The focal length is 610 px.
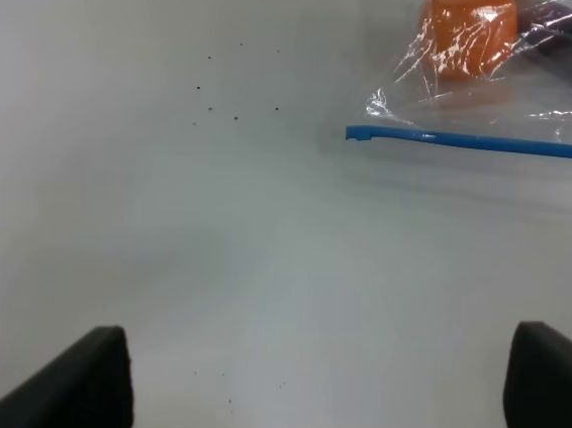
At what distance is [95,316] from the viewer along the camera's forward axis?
417 mm

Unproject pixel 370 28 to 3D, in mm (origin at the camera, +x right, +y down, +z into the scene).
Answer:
(78, -170, 565)

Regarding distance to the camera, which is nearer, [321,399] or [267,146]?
[321,399]

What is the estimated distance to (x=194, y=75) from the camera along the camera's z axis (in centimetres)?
54.1

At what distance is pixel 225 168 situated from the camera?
486 mm

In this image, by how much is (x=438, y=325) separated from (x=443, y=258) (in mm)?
50

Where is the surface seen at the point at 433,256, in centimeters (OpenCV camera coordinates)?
(10.2, 3.0, 42.4)

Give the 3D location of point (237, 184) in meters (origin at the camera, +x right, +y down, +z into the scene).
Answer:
(-0.037, -0.023, 0.476)

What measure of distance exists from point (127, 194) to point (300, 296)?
16.2cm

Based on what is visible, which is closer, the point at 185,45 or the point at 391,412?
the point at 391,412

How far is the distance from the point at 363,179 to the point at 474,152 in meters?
0.091

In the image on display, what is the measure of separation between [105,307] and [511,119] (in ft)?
1.122

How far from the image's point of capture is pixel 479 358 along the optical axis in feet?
1.248

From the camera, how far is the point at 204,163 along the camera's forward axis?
490mm

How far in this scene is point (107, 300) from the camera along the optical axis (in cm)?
42.4

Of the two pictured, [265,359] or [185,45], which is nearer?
[265,359]

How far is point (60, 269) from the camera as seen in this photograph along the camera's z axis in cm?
44.2

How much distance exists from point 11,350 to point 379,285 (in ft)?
0.803

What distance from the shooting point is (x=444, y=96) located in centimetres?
51.6

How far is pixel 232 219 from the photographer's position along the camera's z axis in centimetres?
45.6

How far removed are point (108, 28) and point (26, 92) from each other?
96 mm
